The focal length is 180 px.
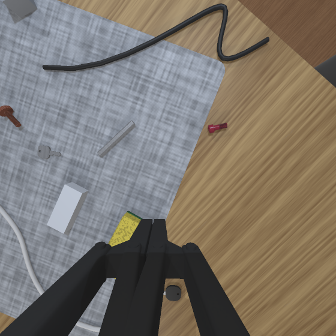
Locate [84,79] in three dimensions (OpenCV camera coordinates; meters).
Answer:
(-0.127, -0.136, 0.268)

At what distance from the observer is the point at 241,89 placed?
10.09 inches

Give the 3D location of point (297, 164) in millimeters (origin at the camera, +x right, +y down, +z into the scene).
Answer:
(193, -5, 261)

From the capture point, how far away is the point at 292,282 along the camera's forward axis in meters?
0.279

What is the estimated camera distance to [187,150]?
10.58 inches

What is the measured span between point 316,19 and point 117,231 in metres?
1.392

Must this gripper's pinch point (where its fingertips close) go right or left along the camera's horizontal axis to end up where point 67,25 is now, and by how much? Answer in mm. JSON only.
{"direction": "left", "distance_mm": 142}

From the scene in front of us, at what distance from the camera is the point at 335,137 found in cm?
25.5

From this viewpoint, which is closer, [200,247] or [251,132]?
[251,132]

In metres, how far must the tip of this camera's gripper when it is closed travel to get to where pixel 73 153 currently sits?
0.224

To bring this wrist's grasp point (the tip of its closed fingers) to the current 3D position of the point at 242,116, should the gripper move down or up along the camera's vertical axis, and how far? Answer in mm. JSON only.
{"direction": "up", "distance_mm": 116}

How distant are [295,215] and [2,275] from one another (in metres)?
0.504

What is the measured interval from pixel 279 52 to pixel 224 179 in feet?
0.643

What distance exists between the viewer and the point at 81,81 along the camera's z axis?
269 mm

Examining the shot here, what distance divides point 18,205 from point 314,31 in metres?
1.438

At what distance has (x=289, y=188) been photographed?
0.265 m

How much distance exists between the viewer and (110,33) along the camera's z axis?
0.260m

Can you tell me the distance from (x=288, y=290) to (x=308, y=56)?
3.855 ft

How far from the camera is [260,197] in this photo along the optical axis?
0.884ft

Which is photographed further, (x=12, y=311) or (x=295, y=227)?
(x=12, y=311)

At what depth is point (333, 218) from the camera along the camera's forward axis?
0.266m

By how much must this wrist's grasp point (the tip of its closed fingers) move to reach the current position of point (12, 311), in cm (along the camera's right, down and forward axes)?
(-27.1, 22.0, 19.7)

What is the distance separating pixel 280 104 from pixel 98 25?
11.54 inches

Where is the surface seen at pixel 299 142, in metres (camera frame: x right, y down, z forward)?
(0.194, -0.038, 0.258)

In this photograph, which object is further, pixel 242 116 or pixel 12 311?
pixel 12 311
